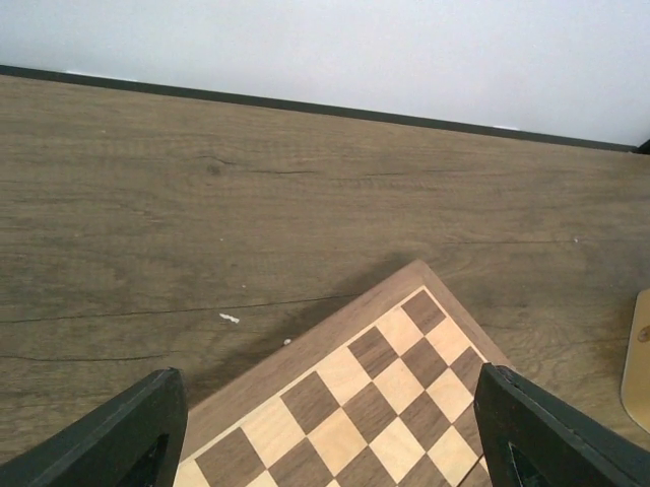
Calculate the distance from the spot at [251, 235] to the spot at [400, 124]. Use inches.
11.1 inches
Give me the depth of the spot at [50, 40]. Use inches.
14.2 inches
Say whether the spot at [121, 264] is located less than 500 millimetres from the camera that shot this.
yep
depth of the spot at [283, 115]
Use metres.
0.434 metres
